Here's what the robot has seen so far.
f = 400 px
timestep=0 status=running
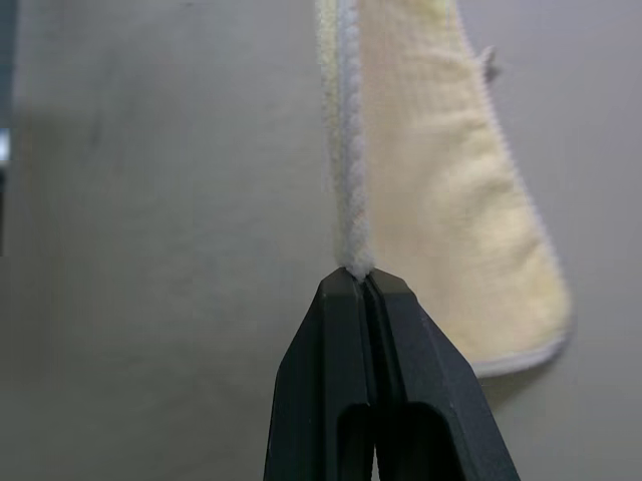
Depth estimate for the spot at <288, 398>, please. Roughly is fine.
Approximately 6 cm.
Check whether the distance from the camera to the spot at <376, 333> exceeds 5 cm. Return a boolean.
True
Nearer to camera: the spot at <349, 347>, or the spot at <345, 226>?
The spot at <349, 347>.
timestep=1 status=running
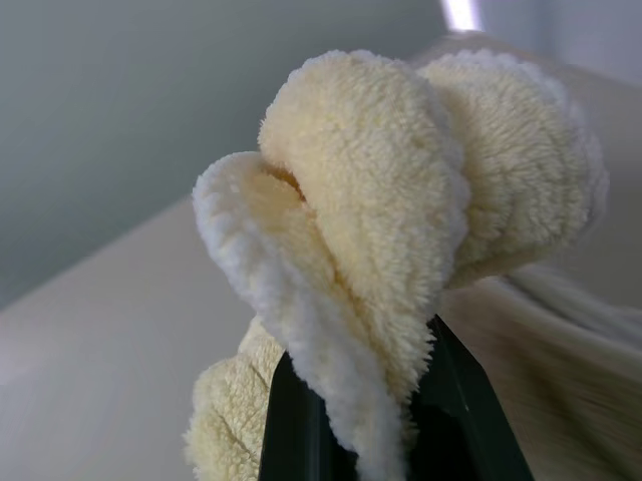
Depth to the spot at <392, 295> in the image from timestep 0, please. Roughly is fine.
Approximately 8 cm.
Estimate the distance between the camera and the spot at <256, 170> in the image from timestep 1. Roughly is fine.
Approximately 7 cm.
